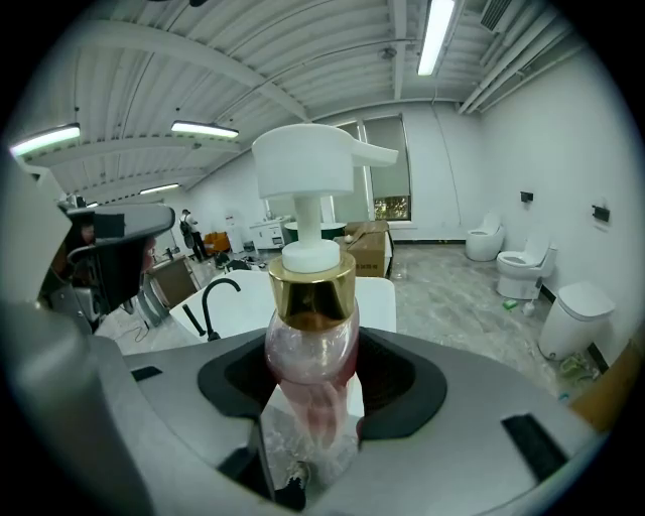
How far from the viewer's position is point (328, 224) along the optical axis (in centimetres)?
298.4

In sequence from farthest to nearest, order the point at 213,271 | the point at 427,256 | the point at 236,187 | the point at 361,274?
the point at 236,187
the point at 213,271
the point at 427,256
the point at 361,274

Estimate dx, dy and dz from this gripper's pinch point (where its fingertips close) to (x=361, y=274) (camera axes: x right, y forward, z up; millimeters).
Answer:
(479, 1726, -191)

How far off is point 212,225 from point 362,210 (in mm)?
4943

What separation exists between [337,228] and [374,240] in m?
1.003

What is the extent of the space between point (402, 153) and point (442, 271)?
213.1 cm

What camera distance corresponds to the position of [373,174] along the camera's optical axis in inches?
103.04

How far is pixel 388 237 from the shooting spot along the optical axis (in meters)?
1.605

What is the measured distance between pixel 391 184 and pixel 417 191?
49.9cm

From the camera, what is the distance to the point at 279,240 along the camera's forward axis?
3276mm

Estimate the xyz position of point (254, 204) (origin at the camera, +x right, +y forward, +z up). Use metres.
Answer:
(-1.804, 3.702, 1.338)

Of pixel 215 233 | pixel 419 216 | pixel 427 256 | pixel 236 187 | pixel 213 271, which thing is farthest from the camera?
pixel 215 233

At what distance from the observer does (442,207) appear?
226.9 centimetres

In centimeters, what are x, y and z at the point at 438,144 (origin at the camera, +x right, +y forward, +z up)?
(199.7, 189.5, 190.2)

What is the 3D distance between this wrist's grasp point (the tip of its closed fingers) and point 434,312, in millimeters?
1535

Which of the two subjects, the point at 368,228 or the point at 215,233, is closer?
the point at 368,228

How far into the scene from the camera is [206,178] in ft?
13.073

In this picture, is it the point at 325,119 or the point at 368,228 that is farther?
the point at 325,119

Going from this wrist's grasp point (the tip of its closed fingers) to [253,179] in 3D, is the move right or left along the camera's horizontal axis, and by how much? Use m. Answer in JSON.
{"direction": "left", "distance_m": 1.767}

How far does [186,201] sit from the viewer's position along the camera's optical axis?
15.031 feet

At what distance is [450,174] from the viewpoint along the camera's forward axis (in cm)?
200.2

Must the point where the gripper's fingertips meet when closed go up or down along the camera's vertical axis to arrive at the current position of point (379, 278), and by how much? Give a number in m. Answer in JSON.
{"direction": "down", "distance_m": 0.091}

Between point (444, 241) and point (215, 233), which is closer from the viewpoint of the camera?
point (444, 241)

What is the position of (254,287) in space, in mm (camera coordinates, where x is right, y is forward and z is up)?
(-596, 1243, -287)

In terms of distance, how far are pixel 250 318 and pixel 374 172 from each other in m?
3.002

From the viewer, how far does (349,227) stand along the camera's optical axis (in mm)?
2428

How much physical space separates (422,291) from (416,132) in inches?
104.20
